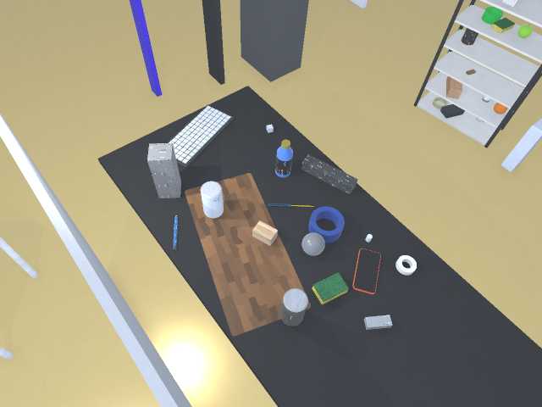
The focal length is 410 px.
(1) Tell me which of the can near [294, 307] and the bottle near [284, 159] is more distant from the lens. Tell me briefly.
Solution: The farther one is the bottle.
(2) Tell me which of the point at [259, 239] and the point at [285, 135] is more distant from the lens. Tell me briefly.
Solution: The farther one is the point at [285, 135].
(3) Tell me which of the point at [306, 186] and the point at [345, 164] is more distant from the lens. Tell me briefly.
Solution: The farther one is the point at [345, 164].
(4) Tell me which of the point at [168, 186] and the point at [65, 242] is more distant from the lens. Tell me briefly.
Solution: The farther one is the point at [168, 186].
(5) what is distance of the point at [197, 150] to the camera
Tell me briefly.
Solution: Looks like 1.49 m.
